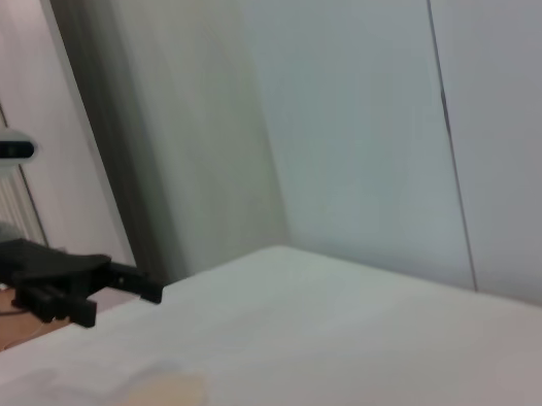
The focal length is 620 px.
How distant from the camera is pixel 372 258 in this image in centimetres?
88.5

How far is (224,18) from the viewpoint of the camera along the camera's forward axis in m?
1.338

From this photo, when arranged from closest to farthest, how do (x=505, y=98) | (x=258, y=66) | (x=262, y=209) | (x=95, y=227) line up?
1. (x=505, y=98)
2. (x=258, y=66)
3. (x=262, y=209)
4. (x=95, y=227)

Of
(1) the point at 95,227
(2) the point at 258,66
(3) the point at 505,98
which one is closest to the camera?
(3) the point at 505,98

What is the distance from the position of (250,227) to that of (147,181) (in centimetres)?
66.9

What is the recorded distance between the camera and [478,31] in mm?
623

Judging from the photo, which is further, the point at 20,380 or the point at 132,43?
the point at 132,43

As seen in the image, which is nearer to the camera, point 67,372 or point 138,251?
point 67,372

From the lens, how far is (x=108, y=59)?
6.750ft

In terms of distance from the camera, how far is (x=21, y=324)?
311.5cm

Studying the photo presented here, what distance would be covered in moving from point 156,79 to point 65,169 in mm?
727

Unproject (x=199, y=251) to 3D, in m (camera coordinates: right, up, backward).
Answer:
(-0.212, -0.145, -1.851)

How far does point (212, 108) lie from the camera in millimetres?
1507

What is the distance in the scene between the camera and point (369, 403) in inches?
21.21

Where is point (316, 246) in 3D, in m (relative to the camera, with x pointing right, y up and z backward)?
(0.074, -0.071, -1.004)

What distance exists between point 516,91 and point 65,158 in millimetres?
1907

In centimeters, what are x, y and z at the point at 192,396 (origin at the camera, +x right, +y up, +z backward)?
(-5.8, -14.3, -46.8)

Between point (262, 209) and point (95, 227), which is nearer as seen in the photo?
point (262, 209)

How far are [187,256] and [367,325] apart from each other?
51.64 inches

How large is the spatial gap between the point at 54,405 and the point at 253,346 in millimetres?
218

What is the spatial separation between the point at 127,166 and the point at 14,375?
1503 millimetres

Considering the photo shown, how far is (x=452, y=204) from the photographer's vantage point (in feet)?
2.367

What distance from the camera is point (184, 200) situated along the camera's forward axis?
6.005 ft
